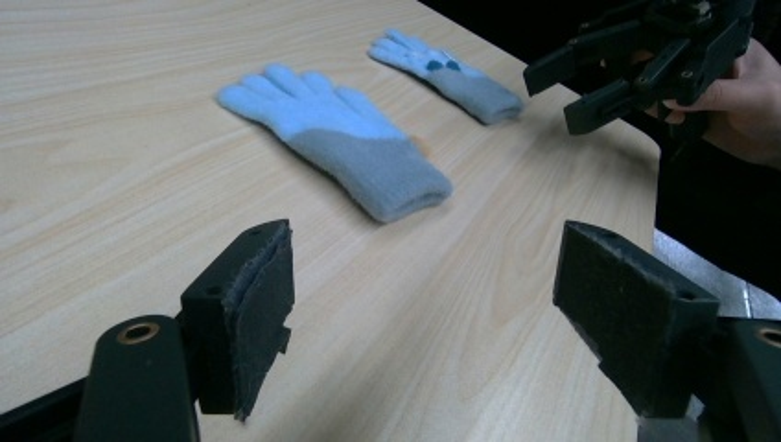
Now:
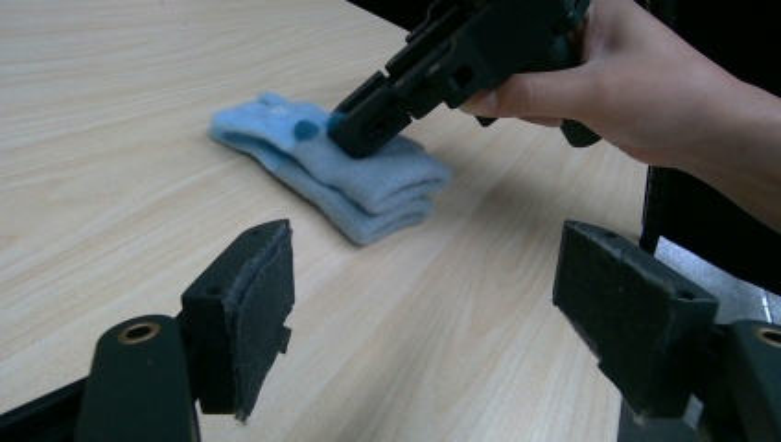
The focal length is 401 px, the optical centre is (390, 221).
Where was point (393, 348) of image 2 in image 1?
[415, 335]
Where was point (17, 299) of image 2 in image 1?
[18, 269]
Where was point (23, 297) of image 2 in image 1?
[24, 267]
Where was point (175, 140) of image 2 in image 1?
[183, 105]
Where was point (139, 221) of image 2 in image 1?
[147, 190]
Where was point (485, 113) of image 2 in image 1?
moved
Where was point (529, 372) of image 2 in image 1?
[551, 363]
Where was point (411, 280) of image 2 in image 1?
[432, 264]
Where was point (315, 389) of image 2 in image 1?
[338, 375]
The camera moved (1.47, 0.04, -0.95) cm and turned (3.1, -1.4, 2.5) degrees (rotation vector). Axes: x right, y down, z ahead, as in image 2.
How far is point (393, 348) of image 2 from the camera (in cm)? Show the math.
Same point in image 1: (415, 335)
Lens distortion: small
Corrected for the turn = (415, 335) rotated by (-3.1, 1.4, -2.5) degrees = (431, 358)
Shift in x = 431 − 393 = 38 px
Pixels from centre = 431 − 390 = 41 px
Depth = (focal length × move right − pixels from centre × move ahead) ÷ shift = (401 × 1.47 − 41 × (-0.95)) ÷ 38 = (589.47 − (-38.95)) ÷ 38 = 628.42 ÷ 38 = 16.5 cm
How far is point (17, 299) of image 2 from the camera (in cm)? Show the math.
Same point in image 1: (18, 269)
Lens distortion: small
Corrected for the turn = (18, 269) rotated by (-3.1, 1.4, -2.5) degrees = (35, 306)
Shift in x = 35 − 17 = 18 px
Pixels from centre = 35 − 390 = -355 px
Depth = (focal length × move right − pixels from centre × move ahead) ÷ shift = (401 × 1.47 − (-355) × (-0.95)) ÷ 18 = (589.47 − 337.25) ÷ 18 = 252.22 ÷ 18 = 14.0 cm
